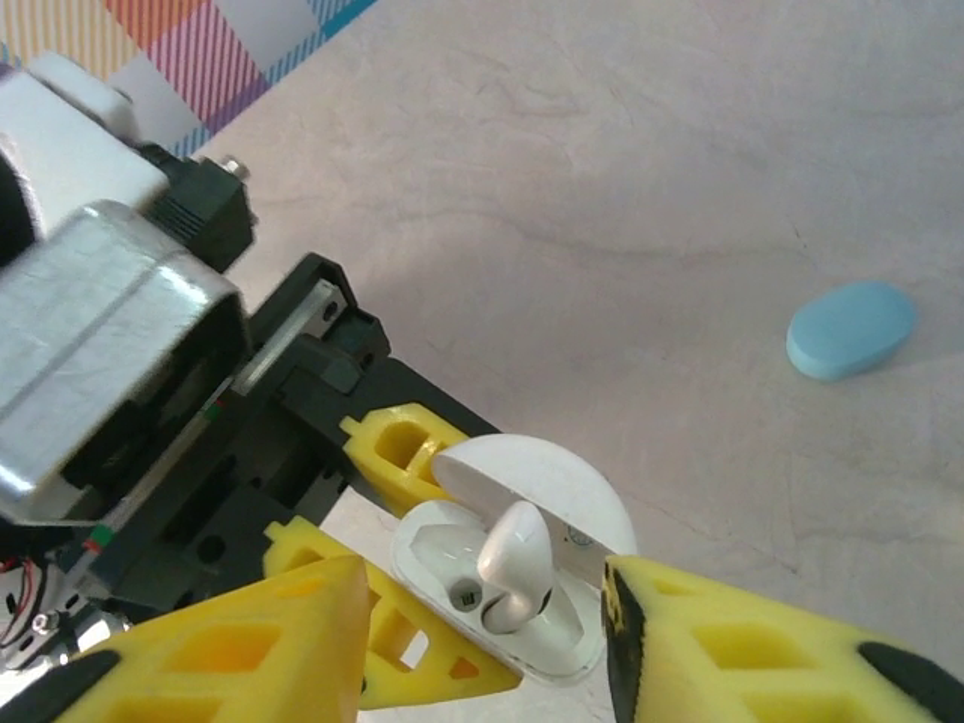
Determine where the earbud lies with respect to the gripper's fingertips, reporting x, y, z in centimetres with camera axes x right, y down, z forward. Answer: (0.6, -0.1, 1.7)
